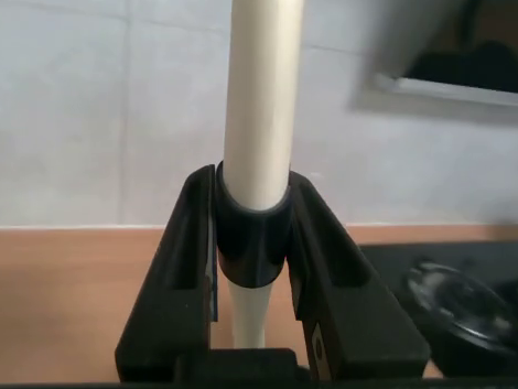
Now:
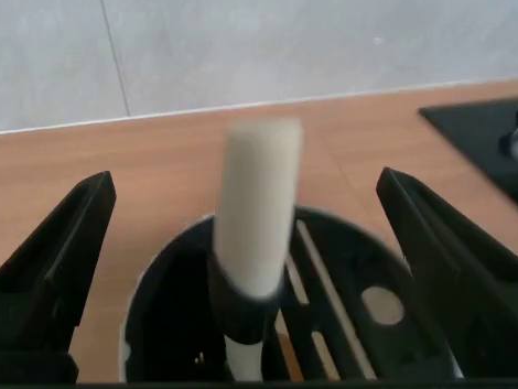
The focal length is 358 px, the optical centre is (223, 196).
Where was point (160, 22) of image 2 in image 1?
[160, 153]
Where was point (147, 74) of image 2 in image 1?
[140, 188]
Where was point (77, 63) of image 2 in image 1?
[83, 174]
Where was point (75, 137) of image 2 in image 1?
[71, 238]
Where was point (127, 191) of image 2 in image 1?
[122, 298]
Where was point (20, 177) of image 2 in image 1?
[23, 277]
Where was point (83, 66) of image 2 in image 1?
[86, 177]
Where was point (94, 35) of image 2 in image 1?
[103, 156]
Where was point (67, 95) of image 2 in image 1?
[66, 197]
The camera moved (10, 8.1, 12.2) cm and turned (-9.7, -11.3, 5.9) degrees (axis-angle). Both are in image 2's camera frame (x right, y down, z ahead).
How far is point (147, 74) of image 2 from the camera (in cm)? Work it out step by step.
Match in image 1: (140, 188)
Lens distortion: small
Without the rotation = (140, 188) rotated by (9.7, 11.3, -5.9) degrees = (208, 132)
Disparity in x = 208 - 147 = 61 px
Pixels from centre = 208 - 223 = -15 px
Depth = (focal length × move right - pixels from centre × move ahead) / disparity = (358 × 10 - (-15) × 12.2) / 61 = (3580 - (-183)) / 61 = 3763 / 61 = 61.7 cm
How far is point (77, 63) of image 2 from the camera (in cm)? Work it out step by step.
Match in image 1: (83, 174)
Lens distortion: small
Without the rotation = (83, 174) rotated by (9.7, 11.3, -5.9) degrees = (153, 125)
Disparity in x = 153 - 77 = 76 px
Pixels from centre = 153 - 223 = -70 px
Depth = (focal length × move right - pixels from centre × move ahead) / disparity = (358 × 10 - (-70) × 12.2) / 76 = (3580 - (-854)) / 76 = 4434 / 76 = 58.3 cm
